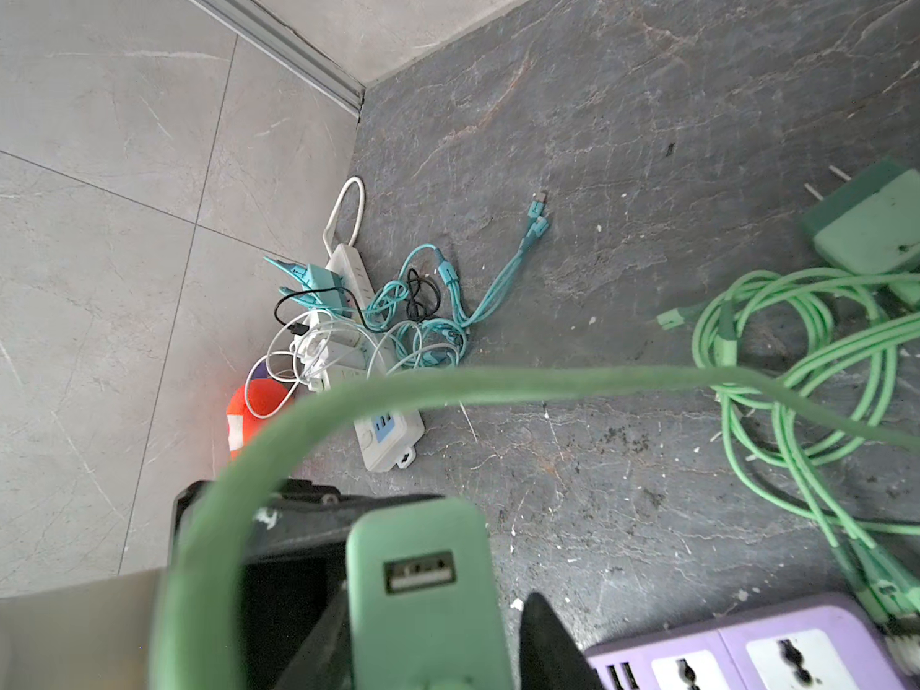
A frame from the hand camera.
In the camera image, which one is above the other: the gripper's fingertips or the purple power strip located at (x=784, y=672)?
The gripper's fingertips
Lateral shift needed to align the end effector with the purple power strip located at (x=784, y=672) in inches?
Right 6.4 in
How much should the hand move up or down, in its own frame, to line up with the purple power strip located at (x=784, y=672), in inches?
Down 4.5 in
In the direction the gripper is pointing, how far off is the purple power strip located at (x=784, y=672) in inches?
2.0 in
